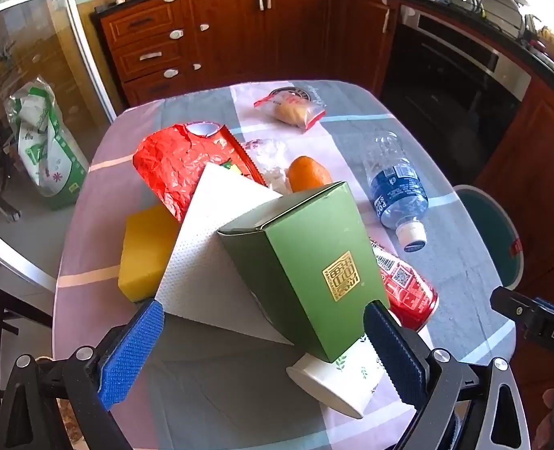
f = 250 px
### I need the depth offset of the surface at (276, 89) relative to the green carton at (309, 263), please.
0.35 m farther.

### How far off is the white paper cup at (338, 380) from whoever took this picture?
Around 0.13 m.

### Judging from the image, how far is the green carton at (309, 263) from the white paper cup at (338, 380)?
Approximately 0.08 m.

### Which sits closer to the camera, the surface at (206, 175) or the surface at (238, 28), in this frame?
The surface at (206, 175) is nearer the lens.

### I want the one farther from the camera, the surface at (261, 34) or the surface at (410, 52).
The farther one is the surface at (261, 34).

